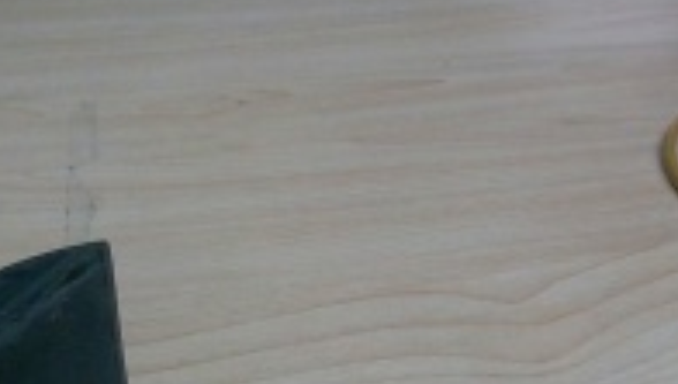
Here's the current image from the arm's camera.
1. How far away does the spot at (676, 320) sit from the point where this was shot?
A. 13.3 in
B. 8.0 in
B.
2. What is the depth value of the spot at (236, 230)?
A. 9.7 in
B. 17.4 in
A.
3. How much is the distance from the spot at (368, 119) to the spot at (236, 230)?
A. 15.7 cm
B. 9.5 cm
B.
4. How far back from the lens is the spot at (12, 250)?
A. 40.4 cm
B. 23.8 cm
B.
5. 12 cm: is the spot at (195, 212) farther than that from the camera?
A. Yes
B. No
A.
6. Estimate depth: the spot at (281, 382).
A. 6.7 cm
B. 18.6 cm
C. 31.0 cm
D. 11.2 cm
B.
